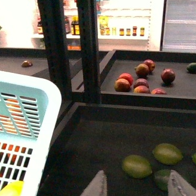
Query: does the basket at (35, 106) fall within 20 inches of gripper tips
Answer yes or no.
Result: yes
